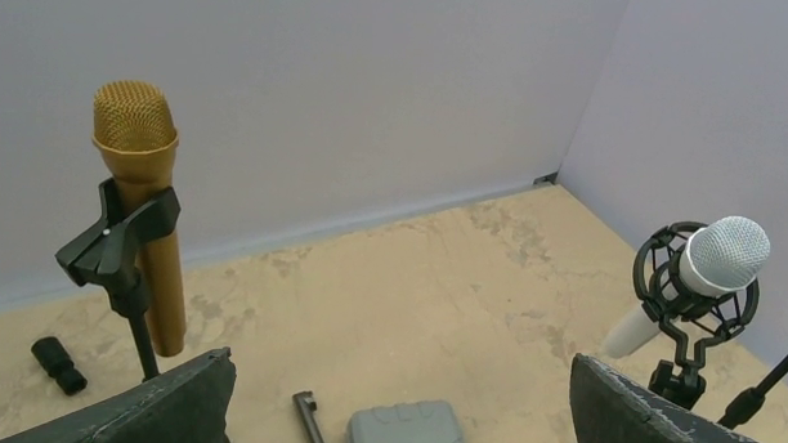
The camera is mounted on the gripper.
<question>Sweeping across the picture rightward, which of the white microphone at (725,254) or the gold microphone at (133,121) gets touched last? Return JSON.</question>
<answer>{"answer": "the white microphone"}</answer>
<question>If a divider is placed between the gold microphone at (133,121) and the white microphone at (725,254), on which side of it in the image does the white microphone at (725,254) end up, right or left? Return JSON.</question>
<answer>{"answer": "right"}</answer>
<question>Suppose you stand behind the camera facing the same way. Which shoulder, left or right, is the stand at (95,258) farther from? Return JSON.</question>
<answer>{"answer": "right"}</answer>
<question>Picture a shutter sliding down over the image from the top. Which gets covered first: the gold microphone at (133,121) or the white microphone at (725,254)? Return JSON.</question>
<answer>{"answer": "the gold microphone"}</answer>
